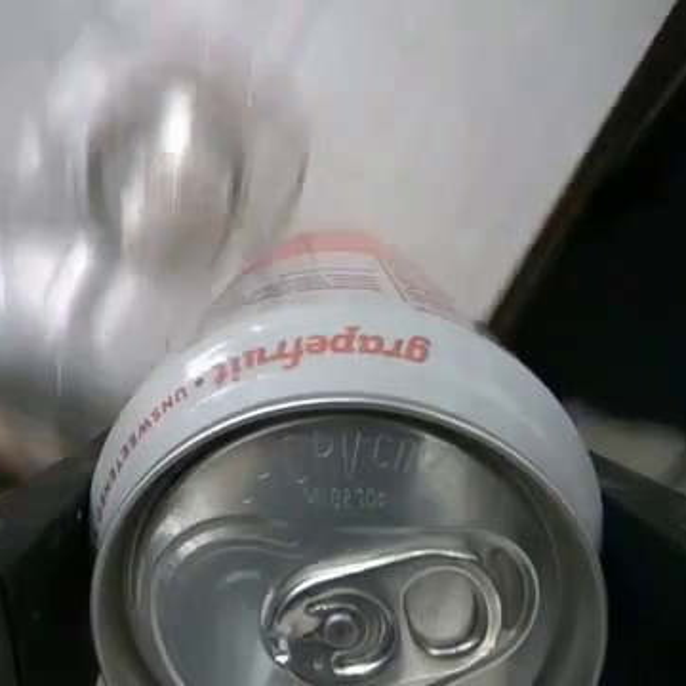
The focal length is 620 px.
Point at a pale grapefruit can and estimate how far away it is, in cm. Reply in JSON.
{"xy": [351, 498], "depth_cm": 7.4}
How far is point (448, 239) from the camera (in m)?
0.40
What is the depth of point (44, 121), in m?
0.31
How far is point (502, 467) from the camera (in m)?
0.07
